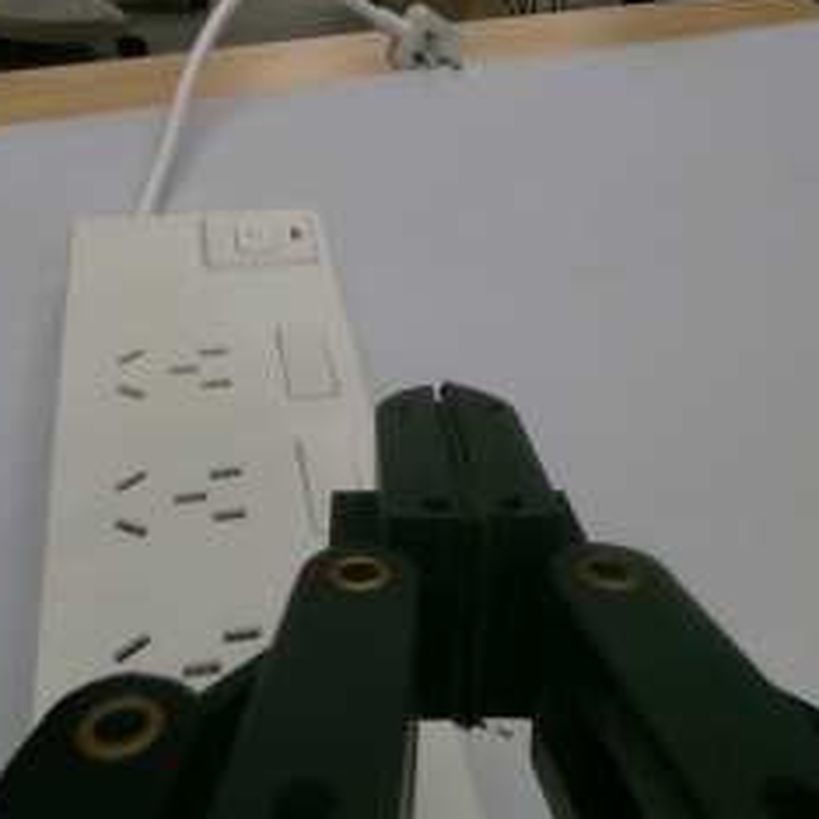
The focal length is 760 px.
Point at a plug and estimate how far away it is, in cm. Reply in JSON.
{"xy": [428, 43], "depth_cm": 41.7}
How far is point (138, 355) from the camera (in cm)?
21.9
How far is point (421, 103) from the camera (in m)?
0.389
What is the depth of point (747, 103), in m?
0.423
